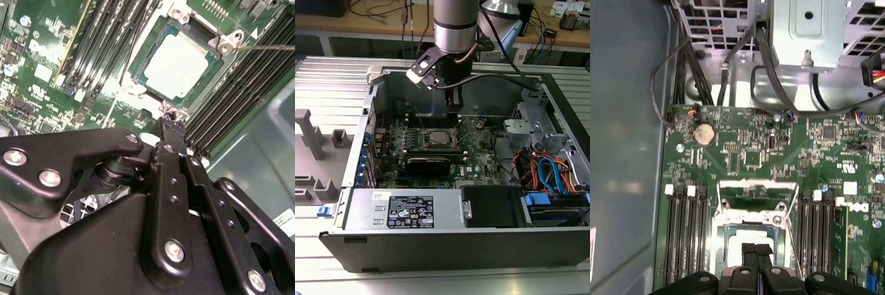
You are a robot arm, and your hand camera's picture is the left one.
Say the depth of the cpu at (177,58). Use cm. 19.7 cm, roughly.
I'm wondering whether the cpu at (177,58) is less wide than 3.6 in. Yep.
